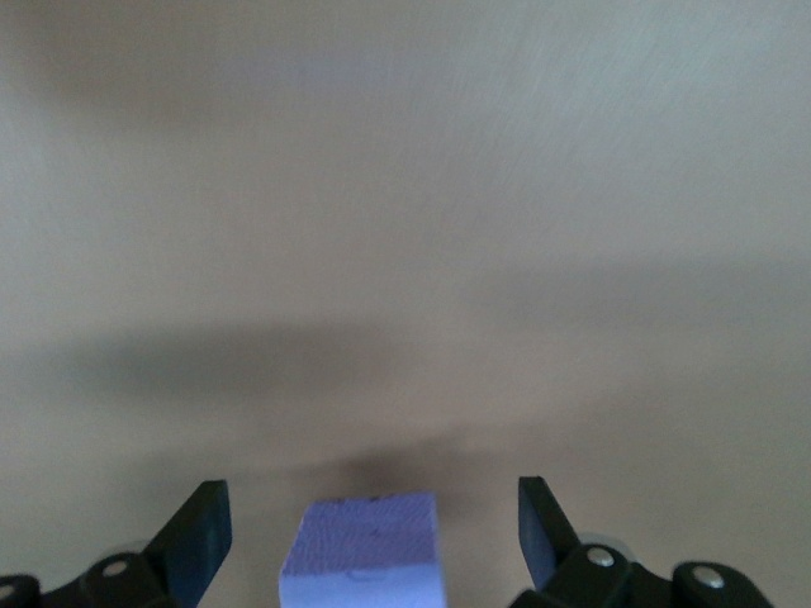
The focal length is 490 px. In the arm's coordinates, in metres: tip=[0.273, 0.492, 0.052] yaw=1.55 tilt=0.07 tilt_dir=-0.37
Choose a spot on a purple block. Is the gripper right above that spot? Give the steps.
Purple block: at (365, 554)
Spot straight below the gripper: (385, 420)
Error right in the picture ≈ -0.004 m
Error up in the picture ≈ -0.026 m
Picture right, in the arm's axes = (cos(yaw), sin(yaw)) = (cos(1.55), sin(1.55)) = (0.021, 1.000)
Picture up, in the arm's axes = (-sin(yaw), cos(yaw)) = (-1.000, 0.021)
Move = error right × picture right + error up × picture up = -0.004 × (0.021, 1.000) + (-0.026) × (-1.000, 0.021) = (0.026, -0.005) m
Goal = tip + move = (0.273, 0.492) + (0.026, -0.005) = (0.299, 0.487) m
Length of the move = √(0.026² + (-0.005)²) = 0.026 m
Lined up (within 0.02 m)? 0.026 ≥ 0.02, so no
